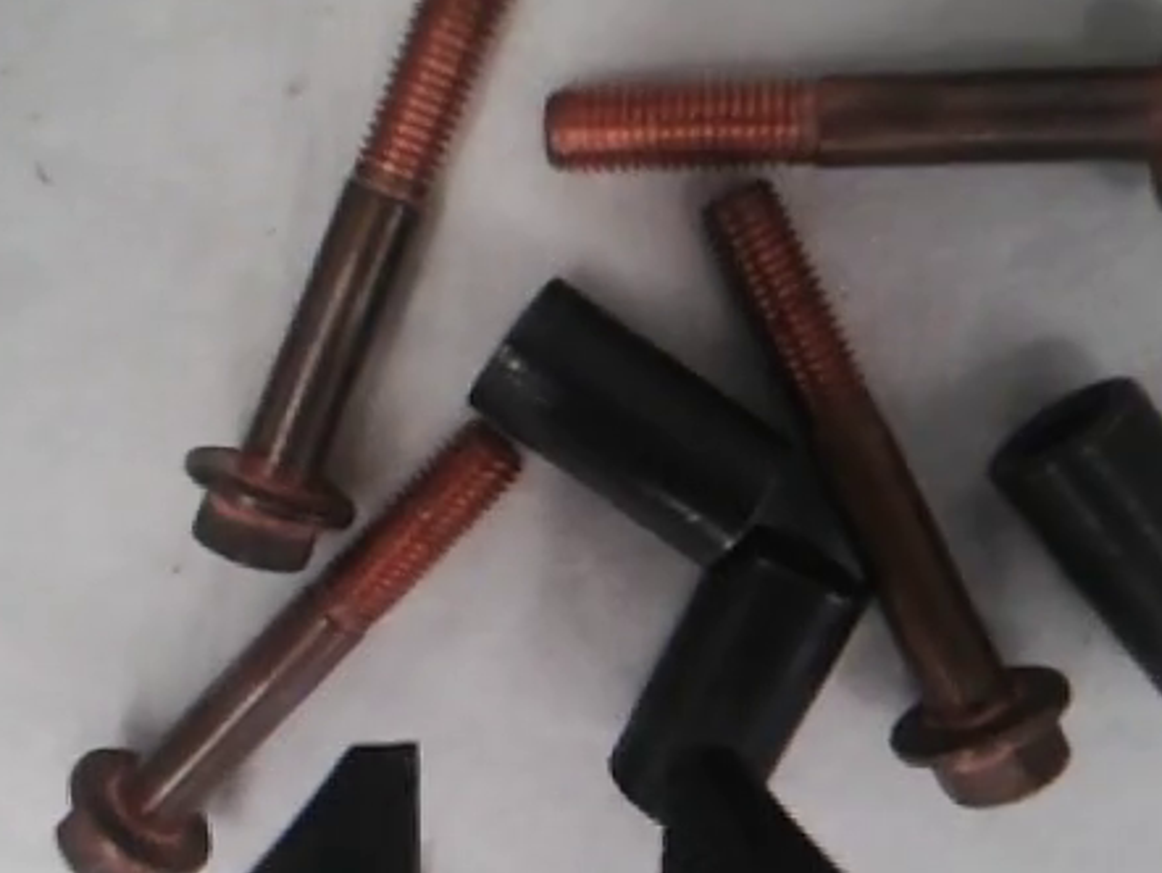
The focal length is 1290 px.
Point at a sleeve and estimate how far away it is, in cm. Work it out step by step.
Pixel: (740, 671)
Opposite edges: (654, 819), (811, 545)
Size in pixels = √((811 − 654)² + (819 − 545)²) = 316 px
True size ≈ 3.4 cm
Depth = focal length × true size / size in pixels = 1290 × 3.4 / 316 = 13.9 cm
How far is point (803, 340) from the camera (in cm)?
13.3
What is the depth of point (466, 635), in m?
0.152
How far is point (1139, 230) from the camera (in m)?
0.134
